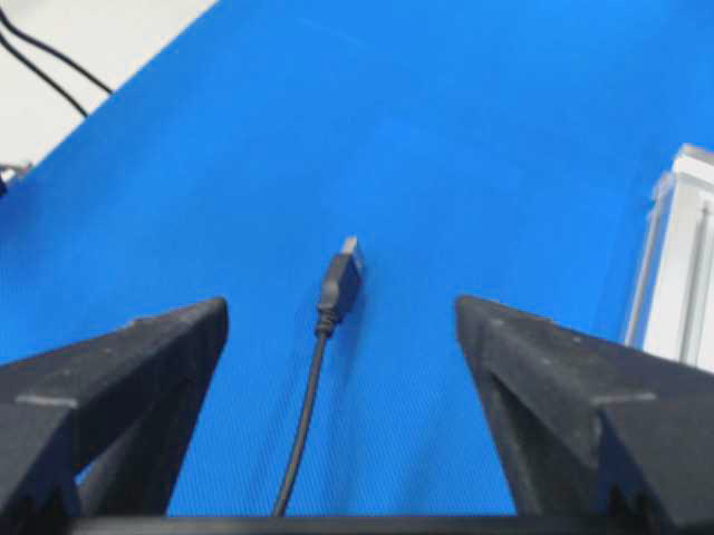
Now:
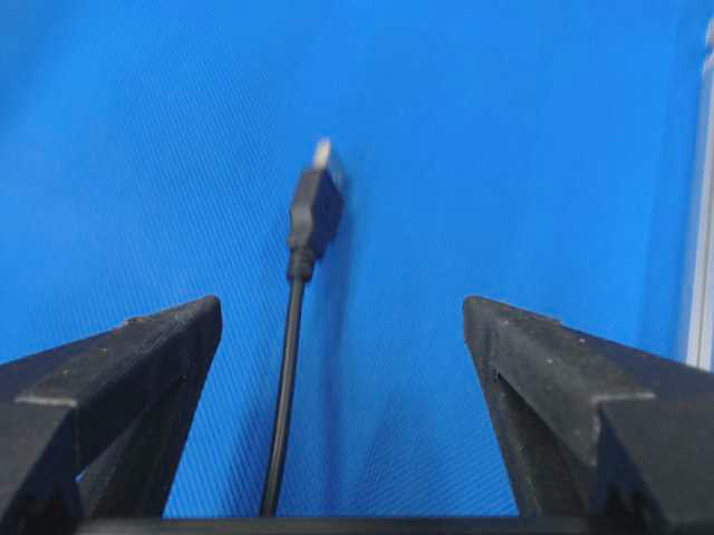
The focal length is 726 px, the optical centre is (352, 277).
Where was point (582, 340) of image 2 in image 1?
on the gripper
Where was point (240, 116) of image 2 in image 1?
[293, 219]
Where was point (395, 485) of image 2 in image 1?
[378, 504]
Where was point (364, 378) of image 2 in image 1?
[364, 423]
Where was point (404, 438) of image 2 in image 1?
[389, 471]
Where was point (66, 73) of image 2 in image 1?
[166, 169]
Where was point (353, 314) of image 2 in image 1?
[361, 376]
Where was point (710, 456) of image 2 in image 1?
on the gripper
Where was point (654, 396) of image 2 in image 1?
on the gripper
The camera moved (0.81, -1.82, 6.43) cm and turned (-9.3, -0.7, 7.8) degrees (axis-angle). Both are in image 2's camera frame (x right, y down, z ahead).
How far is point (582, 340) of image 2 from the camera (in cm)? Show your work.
In image 1: it moves with the camera, so can't triangulate
Depth by eye ≈ 10.8 cm
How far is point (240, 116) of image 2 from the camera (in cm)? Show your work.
In image 1: (293, 219)
Lens distortion: small
With the camera's turn undone = (293, 219) rotated by (9.3, 0.7, -7.8) degrees = (285, 107)
Parallax in x = 285 - 240 = 45 px
Pixels from centre = 285 - 352 = -67 px
Depth = (focal length · move right - pixels from centre · move ahead) / parallax = (726 · 0.81 - (-67) · 6.43) / 45 = (588.06 - (-430.81)) / 45 = 1018.87 / 45 = 22.6 cm
